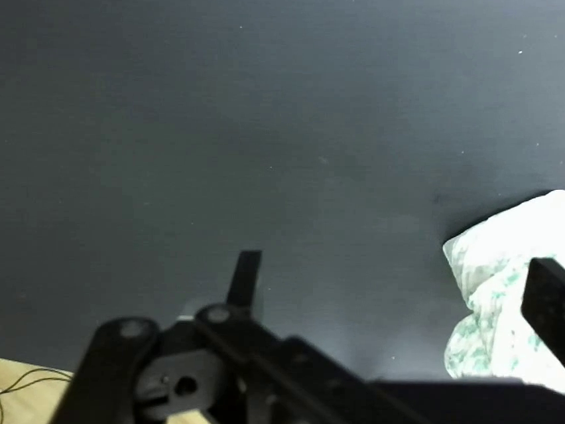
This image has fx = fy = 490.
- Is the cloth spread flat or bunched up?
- Bunched up
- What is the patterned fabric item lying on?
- Table
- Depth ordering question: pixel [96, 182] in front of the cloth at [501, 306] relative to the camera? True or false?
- False.
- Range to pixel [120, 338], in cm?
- 10.4 centimeters.
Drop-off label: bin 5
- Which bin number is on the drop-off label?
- Bin 5
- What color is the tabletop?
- The tabletop is a dark grey, almost black.
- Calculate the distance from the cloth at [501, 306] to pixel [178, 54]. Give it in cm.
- 36.0 centimeters.
